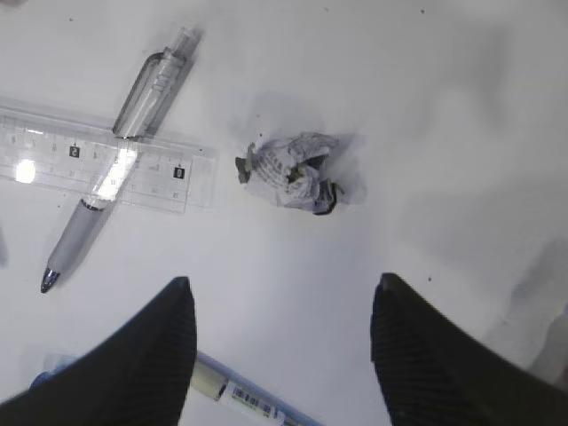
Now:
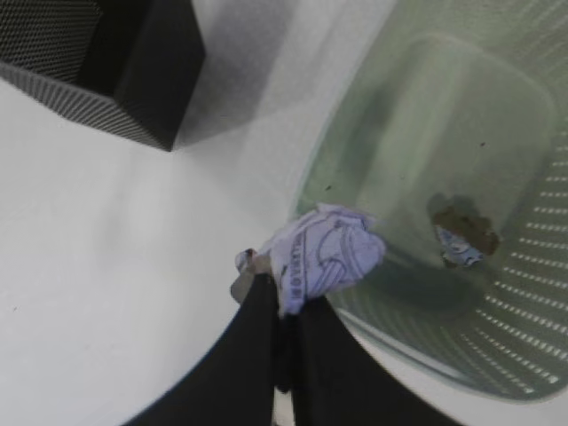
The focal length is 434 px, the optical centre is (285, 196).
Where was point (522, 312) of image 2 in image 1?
out of view
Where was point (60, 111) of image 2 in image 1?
out of view
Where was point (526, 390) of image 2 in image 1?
out of view
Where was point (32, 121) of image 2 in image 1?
out of view
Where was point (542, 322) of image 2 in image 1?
out of view
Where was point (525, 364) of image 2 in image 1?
out of view
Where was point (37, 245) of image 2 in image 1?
[301, 60]
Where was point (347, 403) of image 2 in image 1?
on the gripper
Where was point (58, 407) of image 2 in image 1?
[290, 266]
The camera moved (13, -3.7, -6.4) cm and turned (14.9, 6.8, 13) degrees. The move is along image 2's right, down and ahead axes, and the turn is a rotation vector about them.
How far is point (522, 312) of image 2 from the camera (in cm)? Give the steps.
Match in image 1: out of view, so can't triangulate
Depth by eye: about 24.0 cm
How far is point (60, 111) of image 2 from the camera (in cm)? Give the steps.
Match in image 1: out of view, so can't triangulate
Depth by eye: about 25.0 cm
